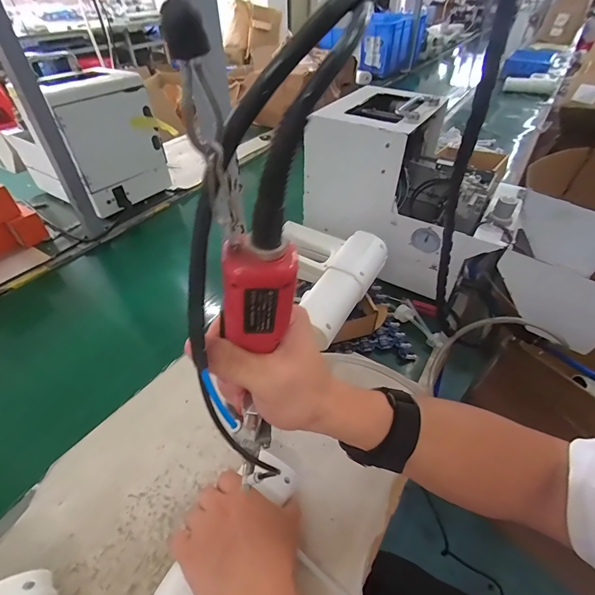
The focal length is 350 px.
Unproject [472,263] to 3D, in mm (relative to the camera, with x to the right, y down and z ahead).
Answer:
(309, -60, 613)

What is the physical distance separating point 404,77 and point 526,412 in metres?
2.232

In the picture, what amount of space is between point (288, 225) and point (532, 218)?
47.7cm

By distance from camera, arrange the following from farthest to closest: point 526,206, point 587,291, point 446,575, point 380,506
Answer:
1. point 526,206
2. point 446,575
3. point 587,291
4. point 380,506

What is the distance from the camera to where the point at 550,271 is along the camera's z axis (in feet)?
1.608

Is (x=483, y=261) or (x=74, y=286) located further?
(x=74, y=286)

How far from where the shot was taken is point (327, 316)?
17.86 inches

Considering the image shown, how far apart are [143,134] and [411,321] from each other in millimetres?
747

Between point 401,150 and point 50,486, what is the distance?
61.3 cm

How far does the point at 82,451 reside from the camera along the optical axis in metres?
0.423

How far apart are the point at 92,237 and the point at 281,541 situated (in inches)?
29.26

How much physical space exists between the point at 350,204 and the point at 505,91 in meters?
1.864

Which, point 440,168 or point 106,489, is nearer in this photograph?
point 106,489

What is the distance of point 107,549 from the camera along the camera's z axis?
36.3cm

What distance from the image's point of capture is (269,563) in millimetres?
287

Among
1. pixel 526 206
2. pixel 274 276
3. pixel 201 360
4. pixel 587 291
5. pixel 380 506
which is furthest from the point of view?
pixel 526 206

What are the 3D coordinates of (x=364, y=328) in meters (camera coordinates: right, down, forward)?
(0.107, 0.049, 0.550)

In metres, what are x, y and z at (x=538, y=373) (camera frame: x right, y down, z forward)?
(0.457, 0.144, 0.659)

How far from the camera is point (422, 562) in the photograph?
1.859ft

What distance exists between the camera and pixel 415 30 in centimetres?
186.2

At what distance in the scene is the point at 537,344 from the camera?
59.7cm

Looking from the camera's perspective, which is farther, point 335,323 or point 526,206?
point 526,206

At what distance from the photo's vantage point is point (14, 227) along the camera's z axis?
75.9 centimetres
